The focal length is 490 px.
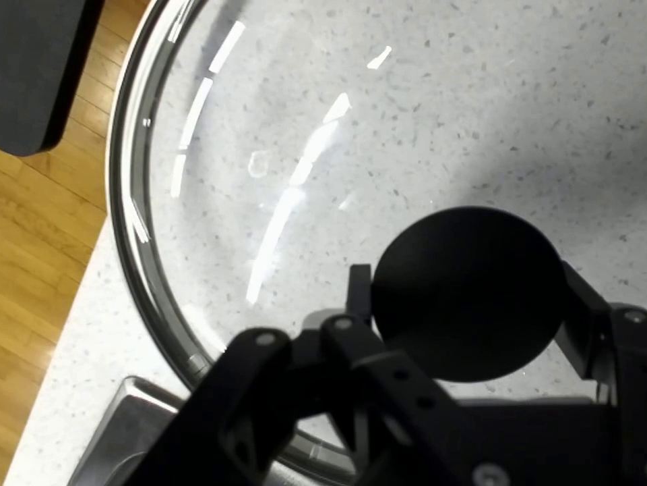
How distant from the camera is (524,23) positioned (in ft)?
0.596

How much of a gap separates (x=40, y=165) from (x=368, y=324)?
1375 mm

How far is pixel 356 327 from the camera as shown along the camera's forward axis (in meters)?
0.120

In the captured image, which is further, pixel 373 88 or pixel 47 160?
pixel 47 160

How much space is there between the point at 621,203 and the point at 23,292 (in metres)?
1.572

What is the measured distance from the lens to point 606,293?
20.9cm

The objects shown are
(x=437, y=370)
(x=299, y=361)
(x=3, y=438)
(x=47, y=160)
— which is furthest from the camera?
(x=3, y=438)

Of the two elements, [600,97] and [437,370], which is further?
[600,97]

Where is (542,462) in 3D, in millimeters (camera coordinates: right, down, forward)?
(35, 35, 77)

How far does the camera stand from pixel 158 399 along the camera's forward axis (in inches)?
11.39

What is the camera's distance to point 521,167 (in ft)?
0.656

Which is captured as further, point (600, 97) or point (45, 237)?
point (45, 237)

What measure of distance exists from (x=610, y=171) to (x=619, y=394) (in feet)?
0.456

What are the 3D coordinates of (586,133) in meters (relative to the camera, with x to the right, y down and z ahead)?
(0.106, -0.044, 0.189)

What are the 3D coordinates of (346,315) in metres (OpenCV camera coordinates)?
(0.006, 0.019, 0.127)

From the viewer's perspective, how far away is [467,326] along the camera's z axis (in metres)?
0.146

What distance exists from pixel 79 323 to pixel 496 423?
0.260 m

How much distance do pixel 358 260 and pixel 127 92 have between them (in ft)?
0.386

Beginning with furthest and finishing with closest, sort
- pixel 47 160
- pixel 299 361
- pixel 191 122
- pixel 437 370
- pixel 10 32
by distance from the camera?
pixel 47 160, pixel 10 32, pixel 191 122, pixel 437 370, pixel 299 361

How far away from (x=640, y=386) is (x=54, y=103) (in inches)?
12.08

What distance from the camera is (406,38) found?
0.194 m

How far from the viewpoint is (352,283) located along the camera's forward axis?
5.98 inches

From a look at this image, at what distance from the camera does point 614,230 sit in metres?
0.199
